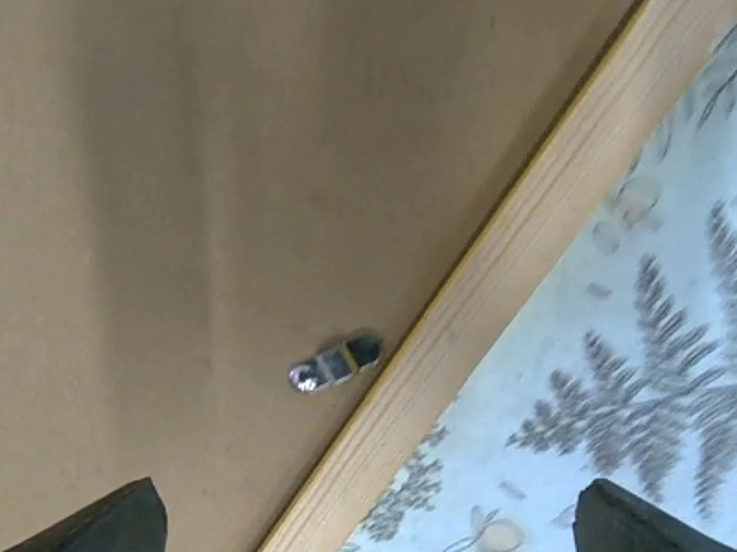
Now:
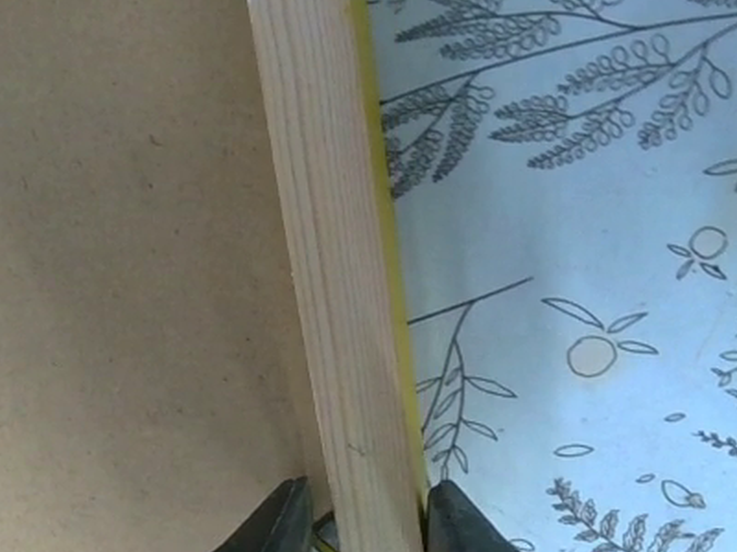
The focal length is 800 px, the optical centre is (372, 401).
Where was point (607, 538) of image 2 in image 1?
out of view
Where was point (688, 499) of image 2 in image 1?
out of view
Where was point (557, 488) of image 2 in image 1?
out of view
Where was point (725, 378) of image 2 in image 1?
out of view
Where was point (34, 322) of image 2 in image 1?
out of view
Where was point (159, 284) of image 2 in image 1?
out of view
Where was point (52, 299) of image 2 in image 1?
out of view
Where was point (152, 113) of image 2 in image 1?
out of view
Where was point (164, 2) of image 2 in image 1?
out of view
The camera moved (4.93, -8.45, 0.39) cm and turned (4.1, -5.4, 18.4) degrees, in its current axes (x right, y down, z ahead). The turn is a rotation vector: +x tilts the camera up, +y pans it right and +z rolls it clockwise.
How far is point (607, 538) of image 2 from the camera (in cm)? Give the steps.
Match in image 1: out of view, so can't triangulate
Depth by eye ~ 15.9 cm
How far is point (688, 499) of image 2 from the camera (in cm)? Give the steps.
Match in image 1: out of view, so can't triangulate
Depth by eye ~ 15.4 cm
